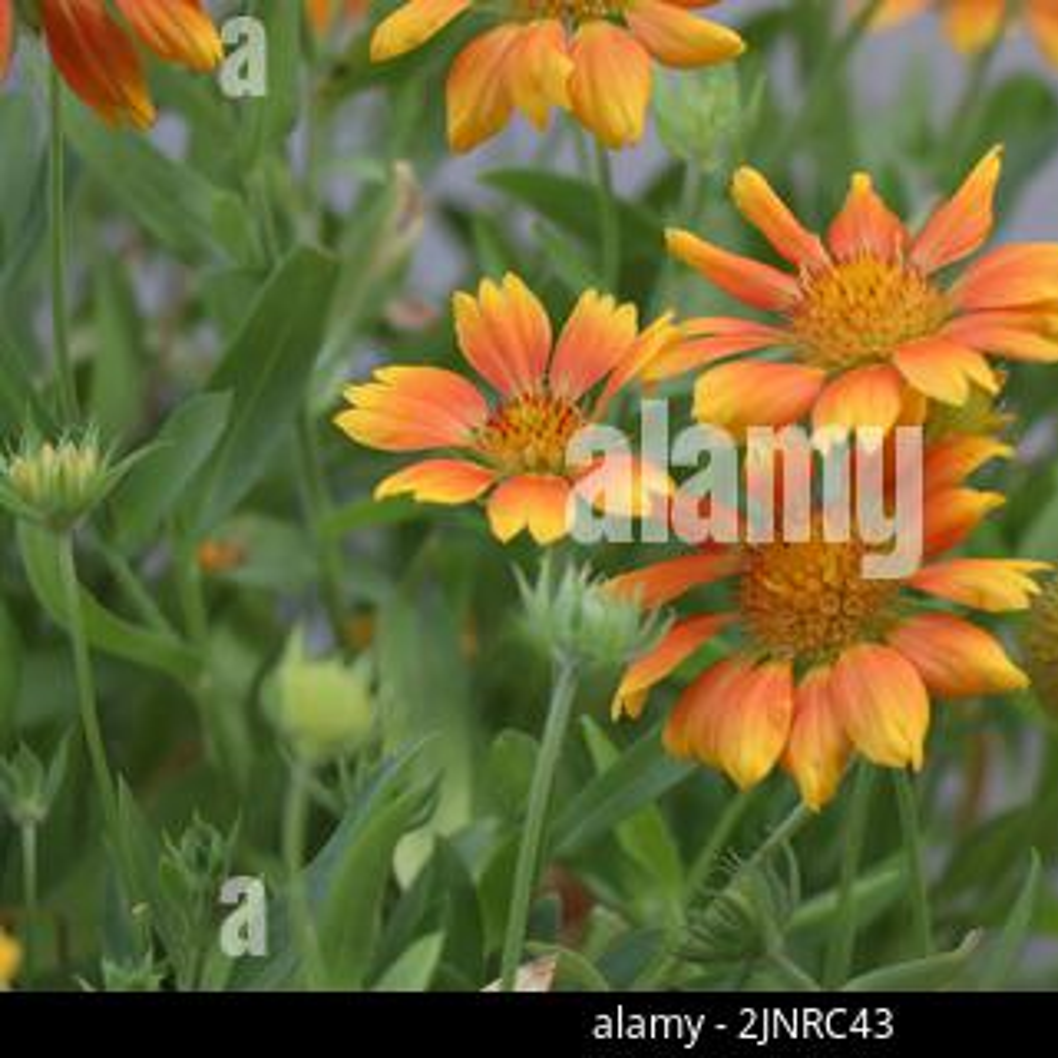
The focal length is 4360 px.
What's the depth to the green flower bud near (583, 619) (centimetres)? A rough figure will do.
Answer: 65 centimetres
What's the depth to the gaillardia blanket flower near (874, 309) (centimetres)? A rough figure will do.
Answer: 68 centimetres
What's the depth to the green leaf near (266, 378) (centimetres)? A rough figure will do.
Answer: 77 centimetres
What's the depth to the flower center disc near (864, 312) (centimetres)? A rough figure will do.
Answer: 68 centimetres
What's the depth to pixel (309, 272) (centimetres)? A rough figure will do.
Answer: 76 centimetres
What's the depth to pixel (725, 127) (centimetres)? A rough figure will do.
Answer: 74 centimetres
